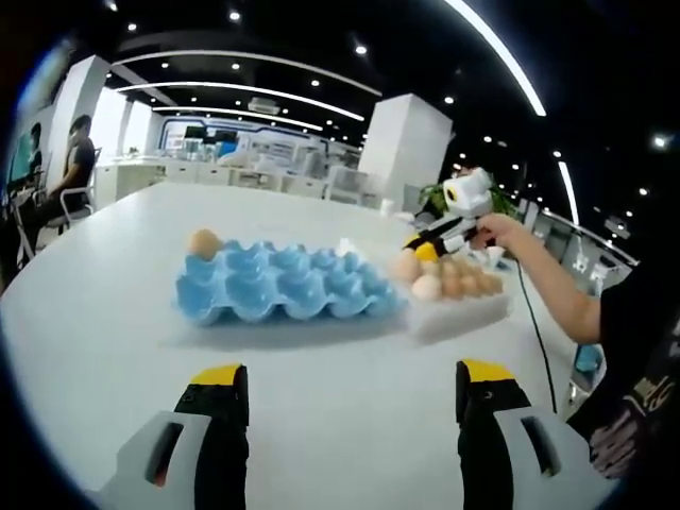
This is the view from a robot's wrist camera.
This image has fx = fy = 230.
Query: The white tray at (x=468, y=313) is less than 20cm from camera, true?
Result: no
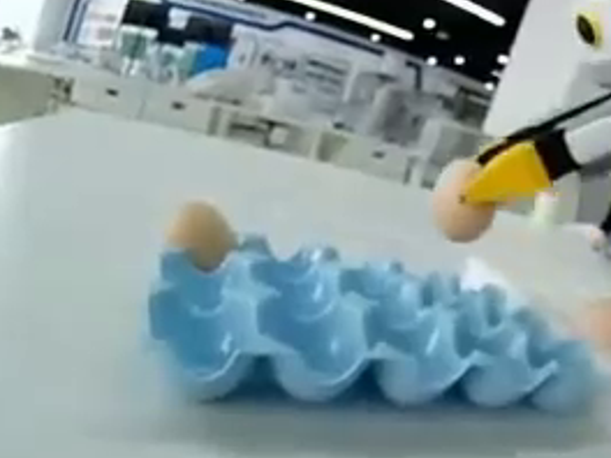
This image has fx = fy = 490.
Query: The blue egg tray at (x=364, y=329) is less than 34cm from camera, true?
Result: yes
